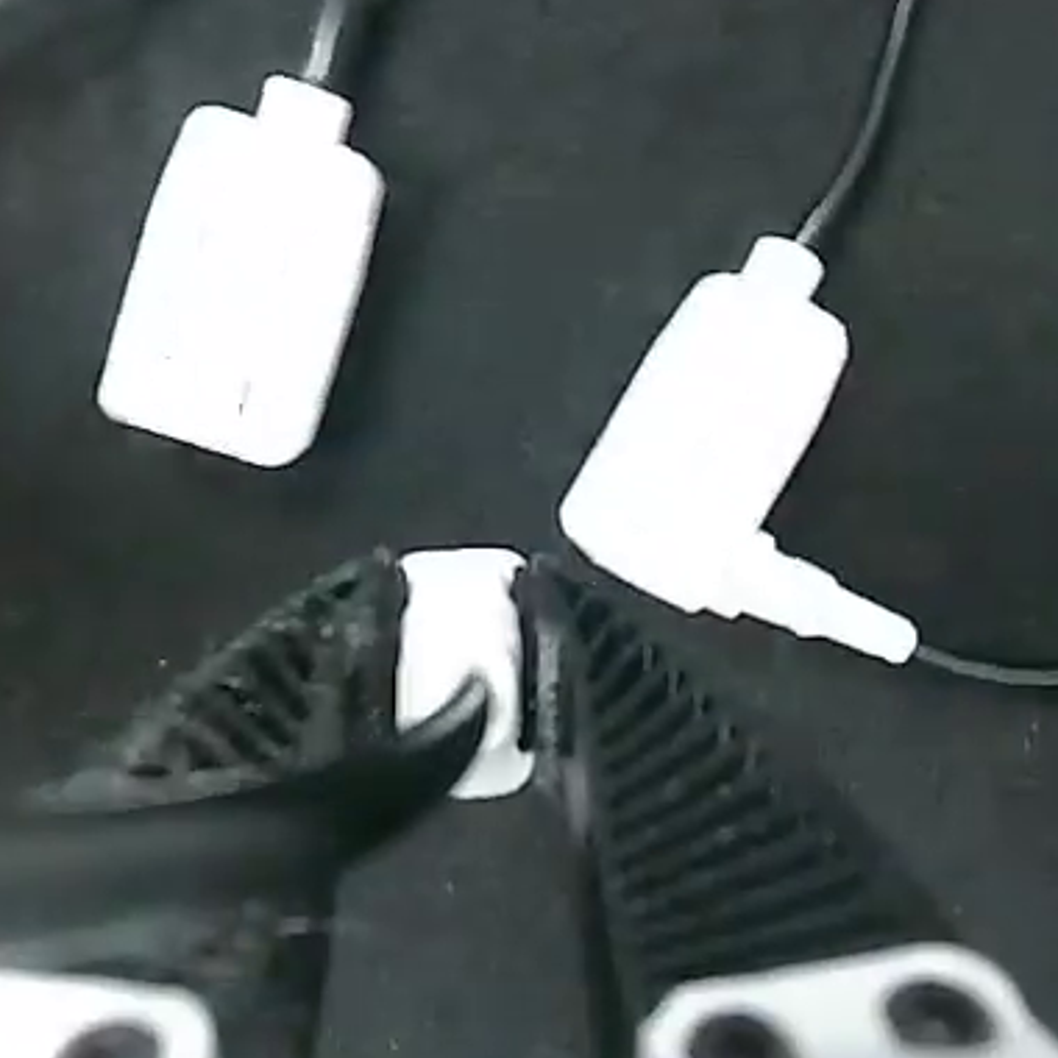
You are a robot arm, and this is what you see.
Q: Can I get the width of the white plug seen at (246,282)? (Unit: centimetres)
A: 3.3
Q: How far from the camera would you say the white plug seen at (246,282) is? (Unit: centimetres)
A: 18.3
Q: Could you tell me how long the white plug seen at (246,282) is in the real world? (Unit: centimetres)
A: 5.6
